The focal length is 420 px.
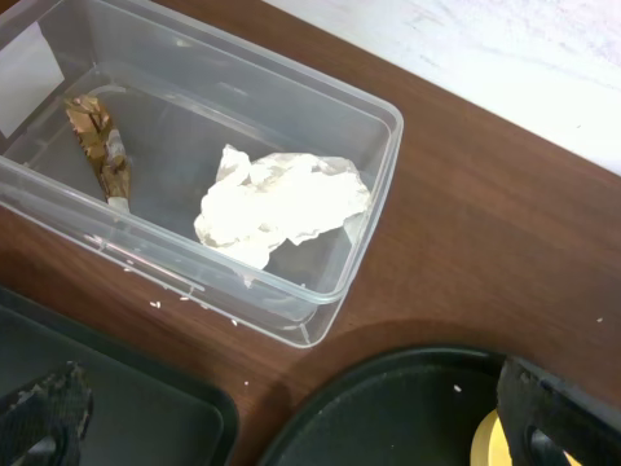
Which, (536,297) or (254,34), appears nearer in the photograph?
(536,297)

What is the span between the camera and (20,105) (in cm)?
35.3

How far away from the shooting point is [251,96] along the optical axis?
15.87 inches

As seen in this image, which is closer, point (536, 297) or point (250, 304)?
point (250, 304)

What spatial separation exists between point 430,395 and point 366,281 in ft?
0.362

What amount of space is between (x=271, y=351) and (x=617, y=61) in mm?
447

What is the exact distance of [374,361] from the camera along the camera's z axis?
348mm

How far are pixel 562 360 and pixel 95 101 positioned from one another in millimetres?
499

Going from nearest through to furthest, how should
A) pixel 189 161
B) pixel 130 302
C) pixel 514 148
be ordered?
1. pixel 130 302
2. pixel 189 161
3. pixel 514 148

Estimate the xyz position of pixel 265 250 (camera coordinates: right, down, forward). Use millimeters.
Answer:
(-38, 15, 357)

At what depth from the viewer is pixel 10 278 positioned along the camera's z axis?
32.9 cm

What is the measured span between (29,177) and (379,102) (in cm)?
26.6

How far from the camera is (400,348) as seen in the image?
14.11 inches

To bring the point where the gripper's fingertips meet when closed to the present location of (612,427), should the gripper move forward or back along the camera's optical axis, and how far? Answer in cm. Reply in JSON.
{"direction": "back", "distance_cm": 3.0}

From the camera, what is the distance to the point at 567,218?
0.478 m

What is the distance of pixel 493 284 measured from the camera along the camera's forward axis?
16.54 inches

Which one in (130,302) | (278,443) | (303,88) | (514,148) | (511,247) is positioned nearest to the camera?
(278,443)

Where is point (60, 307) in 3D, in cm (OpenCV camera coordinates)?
(-20.0, 5.9, 32.7)

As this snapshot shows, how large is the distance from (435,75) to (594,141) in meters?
0.204

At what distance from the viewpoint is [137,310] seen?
33.9 cm

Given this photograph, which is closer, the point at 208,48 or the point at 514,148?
the point at 208,48

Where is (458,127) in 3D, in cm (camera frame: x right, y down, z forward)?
(17.7, -12.7, 50.9)

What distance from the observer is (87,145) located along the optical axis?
0.375 m

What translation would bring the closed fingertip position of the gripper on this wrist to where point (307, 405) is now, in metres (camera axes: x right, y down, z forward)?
(0.001, 0.099, 0.226)

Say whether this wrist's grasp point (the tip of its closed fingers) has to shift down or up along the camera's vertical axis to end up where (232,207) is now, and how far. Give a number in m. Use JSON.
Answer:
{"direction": "up", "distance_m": 0.055}

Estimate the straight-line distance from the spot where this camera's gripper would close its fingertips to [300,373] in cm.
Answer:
26.1

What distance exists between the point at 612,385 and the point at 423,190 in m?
0.253
